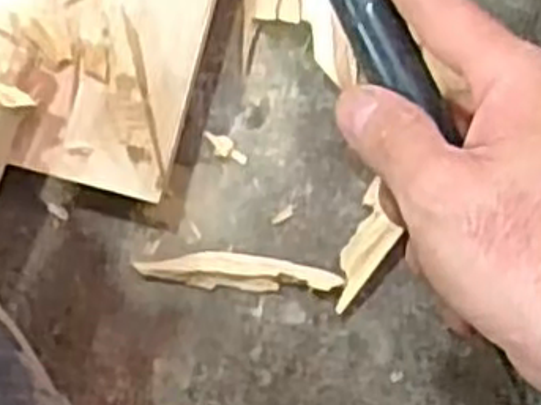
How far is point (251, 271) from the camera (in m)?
0.510
